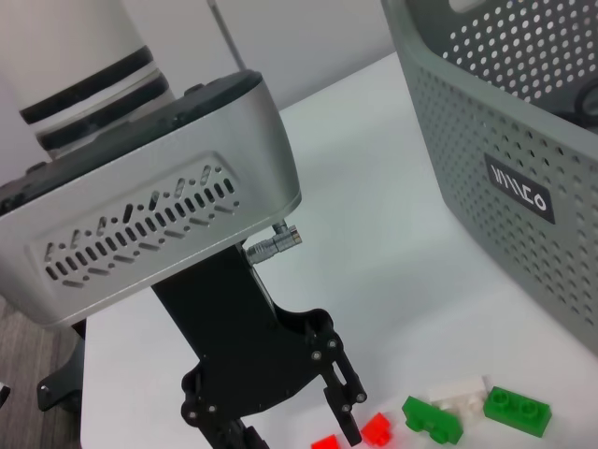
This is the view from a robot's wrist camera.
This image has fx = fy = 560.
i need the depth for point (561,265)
29.3 centimeters

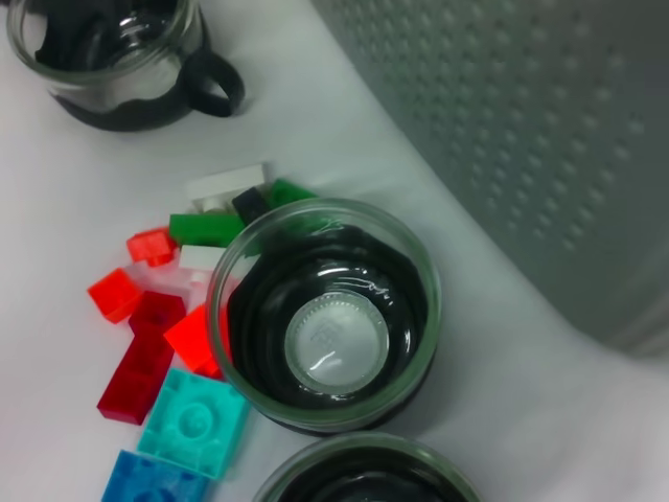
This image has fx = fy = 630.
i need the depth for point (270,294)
23.6 centimeters

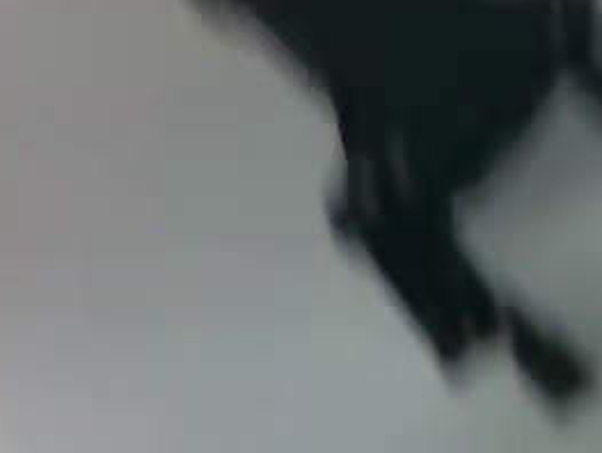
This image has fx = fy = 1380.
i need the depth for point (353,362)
41.0 centimeters

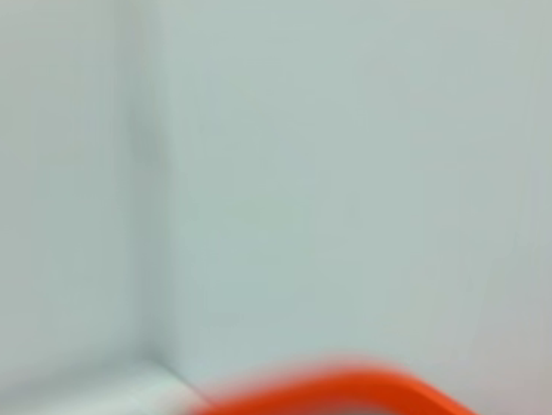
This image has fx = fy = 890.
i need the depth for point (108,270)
72.2 centimeters

